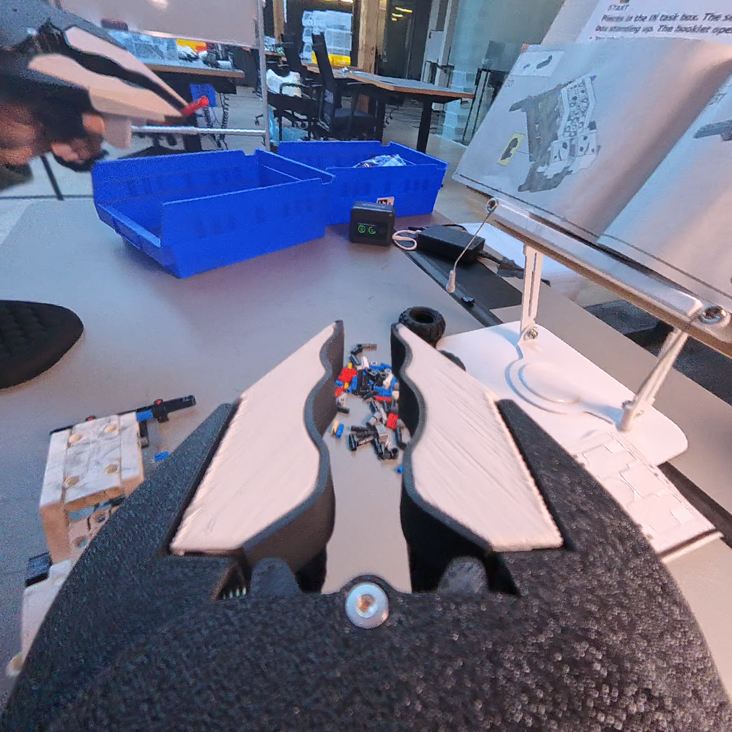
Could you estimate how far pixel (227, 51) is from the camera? 244 cm
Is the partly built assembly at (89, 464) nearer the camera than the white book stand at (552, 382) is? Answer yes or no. yes
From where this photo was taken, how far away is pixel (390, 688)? 4 cm
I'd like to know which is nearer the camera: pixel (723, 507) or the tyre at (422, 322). pixel (723, 507)
